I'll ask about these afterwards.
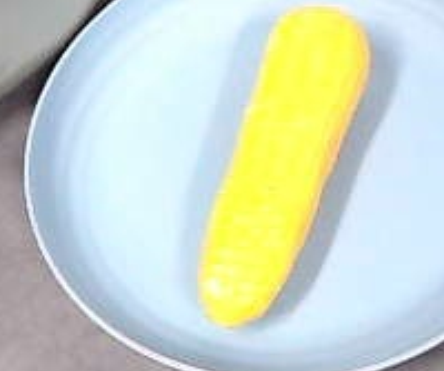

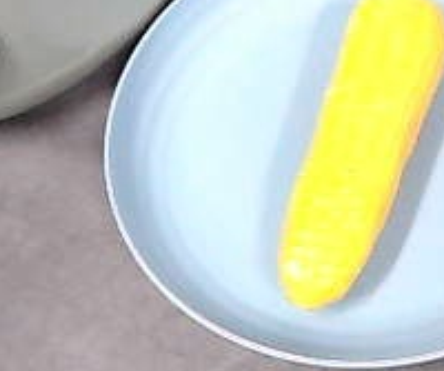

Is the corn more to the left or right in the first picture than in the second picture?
left

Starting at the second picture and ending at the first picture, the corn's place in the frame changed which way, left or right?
left

